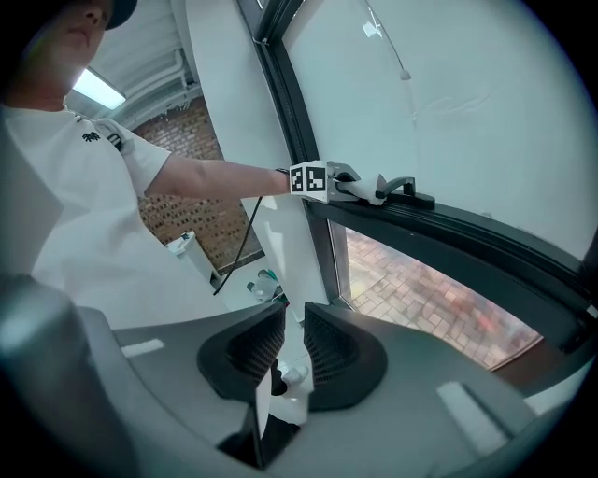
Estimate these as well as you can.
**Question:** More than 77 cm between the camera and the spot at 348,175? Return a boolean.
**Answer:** False

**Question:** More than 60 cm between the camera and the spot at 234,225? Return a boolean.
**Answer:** True

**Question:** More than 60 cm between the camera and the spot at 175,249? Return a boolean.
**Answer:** True

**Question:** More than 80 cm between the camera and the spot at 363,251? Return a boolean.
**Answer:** True

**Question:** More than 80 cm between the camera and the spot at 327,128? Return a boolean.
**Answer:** False

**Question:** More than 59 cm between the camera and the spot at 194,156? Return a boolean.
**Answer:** True

